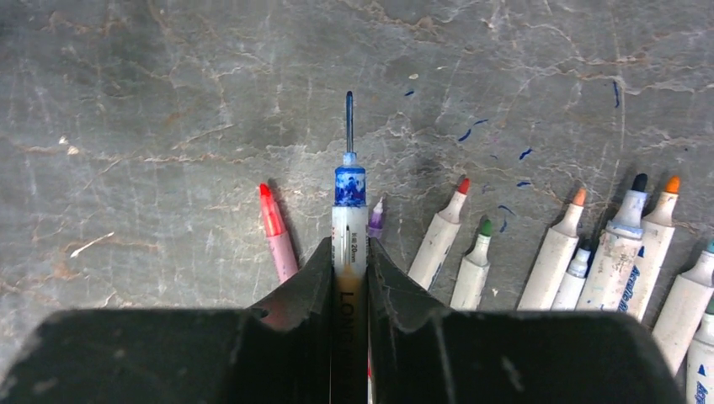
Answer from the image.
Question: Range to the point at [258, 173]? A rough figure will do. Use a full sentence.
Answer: From the viewpoint of this photo, the point at [258, 173] is 18 centimeters away.

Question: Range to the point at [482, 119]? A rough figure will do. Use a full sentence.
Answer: From the viewpoint of this photo, the point at [482, 119] is 16 centimeters away.

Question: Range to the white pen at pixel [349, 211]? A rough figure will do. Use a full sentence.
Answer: From the viewpoint of this photo, the white pen at pixel [349, 211] is 11 centimeters away.

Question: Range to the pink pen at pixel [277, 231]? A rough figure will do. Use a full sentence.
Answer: From the viewpoint of this photo, the pink pen at pixel [277, 231] is 18 centimeters away.

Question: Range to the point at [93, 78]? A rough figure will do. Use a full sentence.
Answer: From the viewpoint of this photo, the point at [93, 78] is 19 centimeters away.

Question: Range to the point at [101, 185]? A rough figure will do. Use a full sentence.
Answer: From the viewpoint of this photo, the point at [101, 185] is 20 centimeters away.

